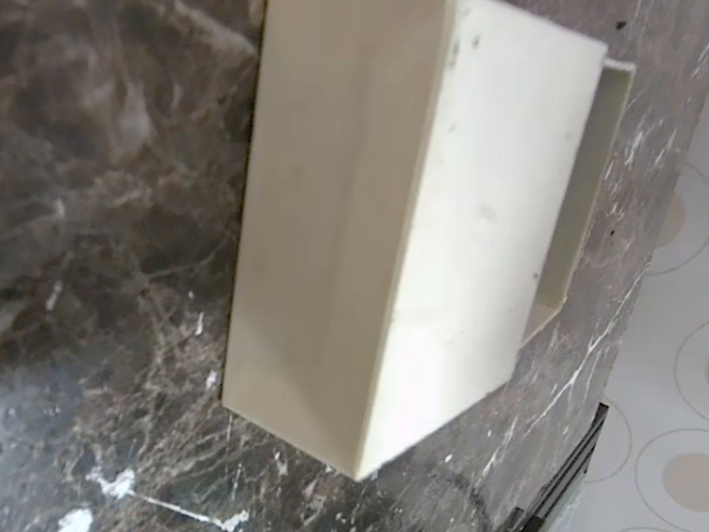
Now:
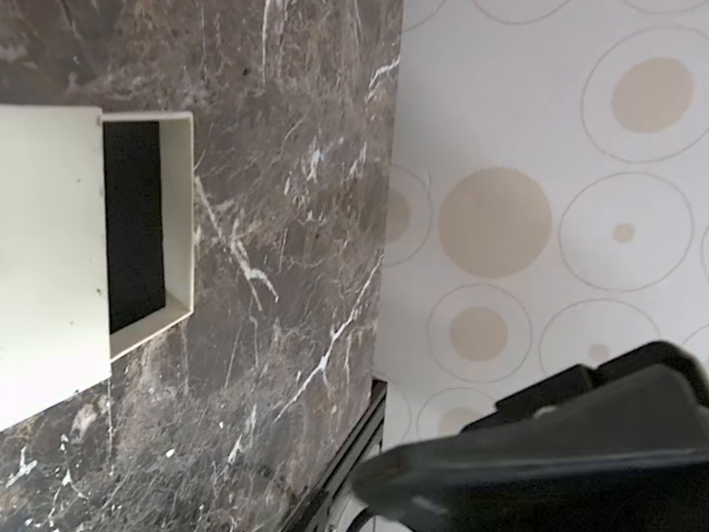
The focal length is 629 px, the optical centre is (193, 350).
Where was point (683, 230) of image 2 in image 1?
out of view
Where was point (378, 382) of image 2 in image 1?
[602, 407]
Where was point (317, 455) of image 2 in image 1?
[540, 478]
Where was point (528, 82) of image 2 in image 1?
out of view
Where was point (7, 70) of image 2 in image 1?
out of view
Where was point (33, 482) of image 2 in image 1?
hidden
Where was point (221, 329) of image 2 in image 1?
hidden
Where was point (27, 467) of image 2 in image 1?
hidden
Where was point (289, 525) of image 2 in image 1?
out of view
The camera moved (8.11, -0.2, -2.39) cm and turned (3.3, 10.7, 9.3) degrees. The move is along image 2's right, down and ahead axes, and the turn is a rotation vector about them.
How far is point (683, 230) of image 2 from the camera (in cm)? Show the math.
Match in image 1: out of view, so can't triangulate
Estimated depth ≈ 56.7 cm
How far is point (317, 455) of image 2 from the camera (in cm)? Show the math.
Match in image 1: (540, 478)
Lens distortion: small, but non-square pixels can throw off triangulation
Estimated depth ≈ 55.4 cm
